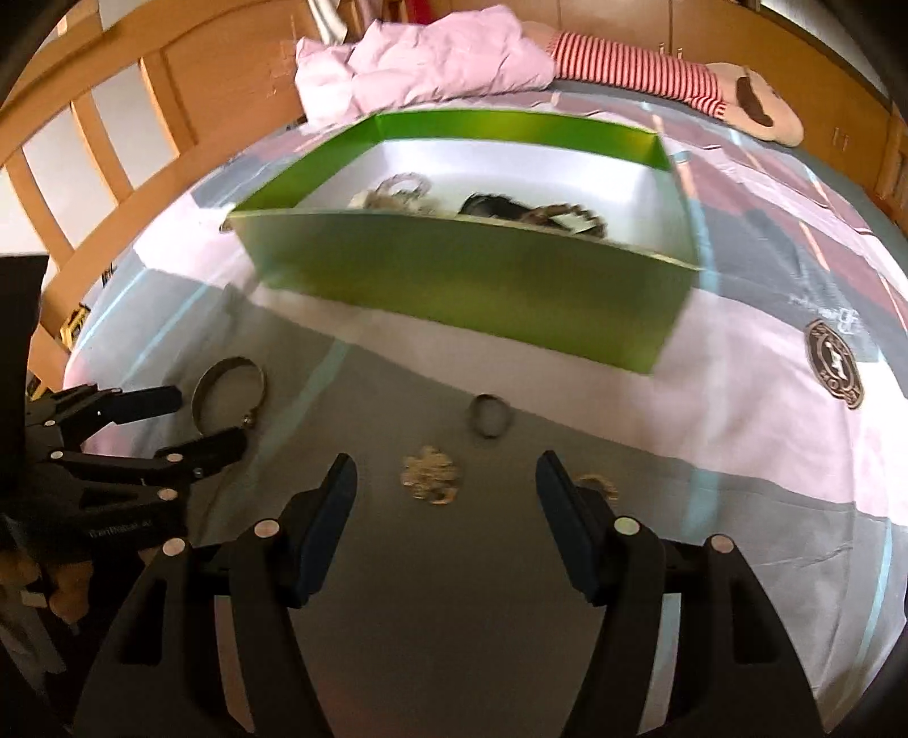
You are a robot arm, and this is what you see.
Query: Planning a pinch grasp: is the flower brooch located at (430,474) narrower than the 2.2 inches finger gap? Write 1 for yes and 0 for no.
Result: 1
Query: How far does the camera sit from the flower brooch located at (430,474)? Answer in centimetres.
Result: 14.1
